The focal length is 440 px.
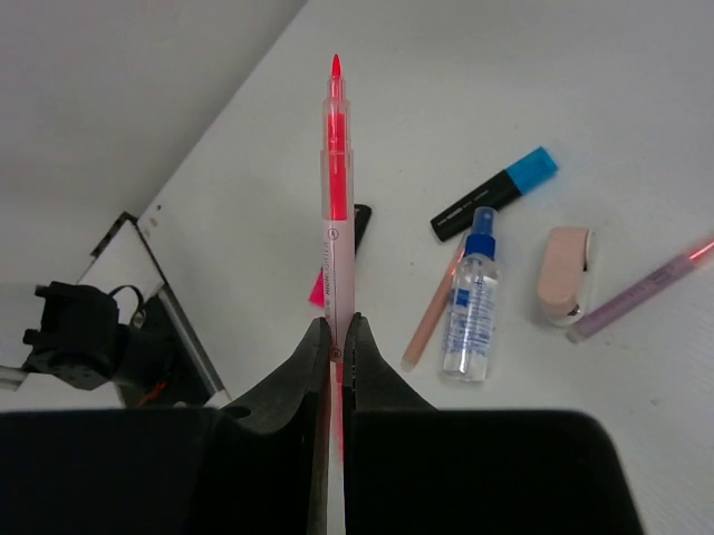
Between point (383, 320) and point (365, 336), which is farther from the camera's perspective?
point (383, 320)

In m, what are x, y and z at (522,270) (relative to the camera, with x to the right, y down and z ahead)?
(0.120, 0.000, 0.324)

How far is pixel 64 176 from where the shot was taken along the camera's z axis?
633 millimetres

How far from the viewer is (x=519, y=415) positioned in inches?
1.31

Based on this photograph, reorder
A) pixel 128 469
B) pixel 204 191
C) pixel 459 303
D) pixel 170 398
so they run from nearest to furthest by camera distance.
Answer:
pixel 128 469, pixel 459 303, pixel 170 398, pixel 204 191

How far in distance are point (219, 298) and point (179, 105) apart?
0.346m

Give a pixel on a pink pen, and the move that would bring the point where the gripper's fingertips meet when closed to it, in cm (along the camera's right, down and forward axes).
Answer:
(337, 188), offset (-0.1, -4.3, -2.0)

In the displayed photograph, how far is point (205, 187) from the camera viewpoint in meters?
0.614

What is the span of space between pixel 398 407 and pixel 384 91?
18.35 inches

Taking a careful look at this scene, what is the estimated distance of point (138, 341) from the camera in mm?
459

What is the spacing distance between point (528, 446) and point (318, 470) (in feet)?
0.155

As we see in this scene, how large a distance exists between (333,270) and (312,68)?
0.521m

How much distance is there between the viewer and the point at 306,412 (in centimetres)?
7.3

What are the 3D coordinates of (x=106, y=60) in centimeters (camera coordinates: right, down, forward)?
(-34.2, -28.4, 59.0)

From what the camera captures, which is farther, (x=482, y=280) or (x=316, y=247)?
(x=316, y=247)

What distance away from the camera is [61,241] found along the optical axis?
26.70 inches

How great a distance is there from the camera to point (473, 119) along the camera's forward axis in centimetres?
40.2

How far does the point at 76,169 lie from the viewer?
637 millimetres
